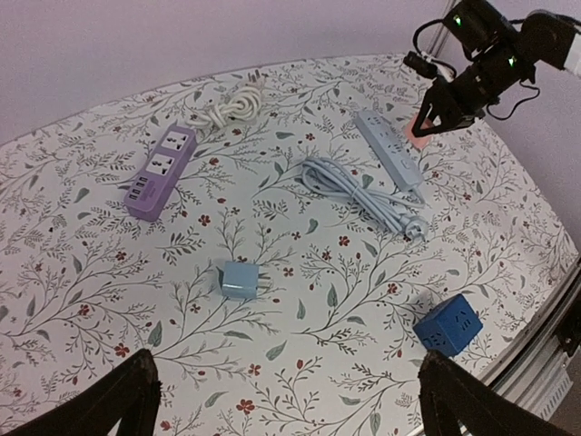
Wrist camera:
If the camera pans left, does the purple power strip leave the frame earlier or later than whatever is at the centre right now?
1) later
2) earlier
1
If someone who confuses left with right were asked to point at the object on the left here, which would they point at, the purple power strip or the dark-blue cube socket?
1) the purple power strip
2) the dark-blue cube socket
2
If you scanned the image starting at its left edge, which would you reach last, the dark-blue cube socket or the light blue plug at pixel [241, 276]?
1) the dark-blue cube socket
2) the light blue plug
1
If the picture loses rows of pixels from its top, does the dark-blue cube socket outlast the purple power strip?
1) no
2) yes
2
